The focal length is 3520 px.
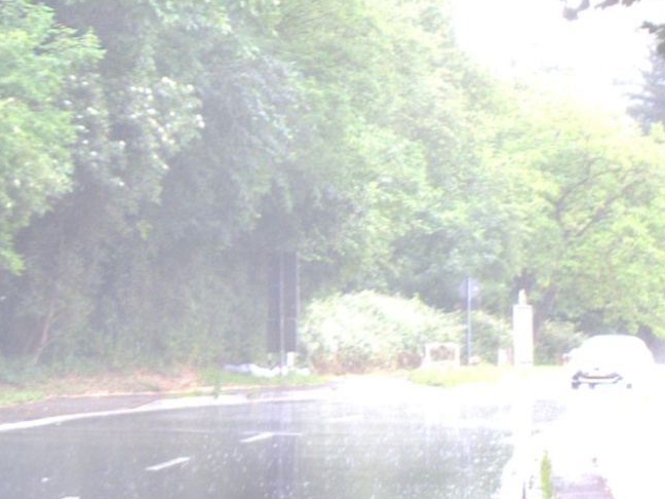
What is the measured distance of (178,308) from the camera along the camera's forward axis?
232 ft

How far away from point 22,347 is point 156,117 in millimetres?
4622

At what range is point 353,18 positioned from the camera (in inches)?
2855

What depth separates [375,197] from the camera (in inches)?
2997

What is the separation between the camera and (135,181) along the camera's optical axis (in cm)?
6055

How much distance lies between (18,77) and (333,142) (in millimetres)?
20771

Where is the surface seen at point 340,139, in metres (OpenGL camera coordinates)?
(0.16, 2.22, -71.92)

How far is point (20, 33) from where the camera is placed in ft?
178

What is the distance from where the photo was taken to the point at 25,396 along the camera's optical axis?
57.2m

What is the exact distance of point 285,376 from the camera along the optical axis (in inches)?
3062

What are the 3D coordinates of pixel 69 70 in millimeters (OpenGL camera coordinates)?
(-3957, 2678, -52934)

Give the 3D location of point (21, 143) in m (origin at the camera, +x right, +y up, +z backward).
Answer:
(-4.54, 1.54, -51.29)

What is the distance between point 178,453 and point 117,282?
5.86m

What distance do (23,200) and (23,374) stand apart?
7812mm

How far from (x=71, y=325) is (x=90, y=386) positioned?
173cm

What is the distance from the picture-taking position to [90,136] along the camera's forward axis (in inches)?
2355

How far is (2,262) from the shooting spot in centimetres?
5673

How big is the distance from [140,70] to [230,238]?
10062 mm
